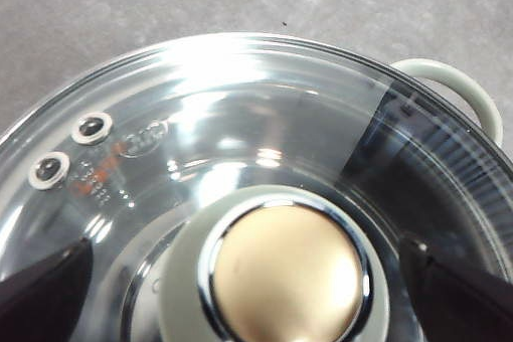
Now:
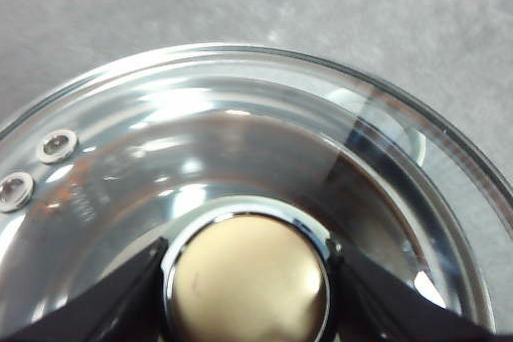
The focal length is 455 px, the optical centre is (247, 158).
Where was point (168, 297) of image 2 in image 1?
moved
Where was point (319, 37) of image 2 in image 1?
out of view
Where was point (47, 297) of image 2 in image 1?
hidden
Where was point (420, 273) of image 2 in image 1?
hidden
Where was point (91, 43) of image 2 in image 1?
out of view
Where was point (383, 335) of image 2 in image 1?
on the gripper
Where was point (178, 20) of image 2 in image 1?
out of view
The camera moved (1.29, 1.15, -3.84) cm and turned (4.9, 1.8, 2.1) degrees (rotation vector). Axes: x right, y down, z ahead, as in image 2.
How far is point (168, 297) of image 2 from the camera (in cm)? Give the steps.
Same point in image 1: it moved, so can't triangulate
Depth: about 10.4 cm
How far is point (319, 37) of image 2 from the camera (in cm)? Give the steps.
Same point in image 1: out of view, so can't triangulate
Depth: about 46.6 cm
